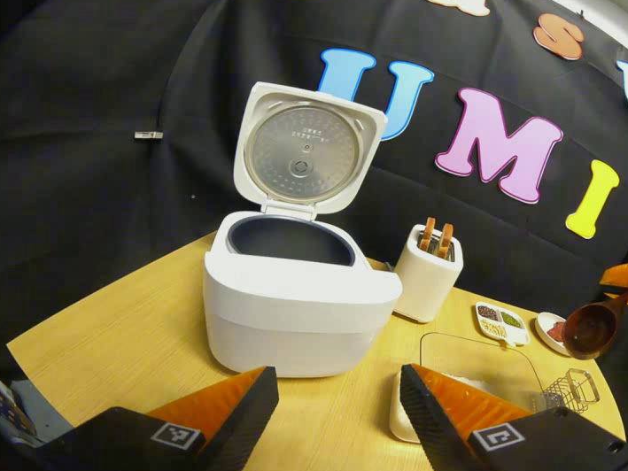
spatial distance the divided sauce dish at (x=500, y=322) to the wooden table at (x=121, y=343): 779 mm
3D dist the white toaster at (x=427, y=279) to the spot at (x=332, y=135): 344 mm
distance camera to the divided sauce dish at (x=500, y=322): 552 mm
range to the wooden table at (x=121, y=343): 317 mm
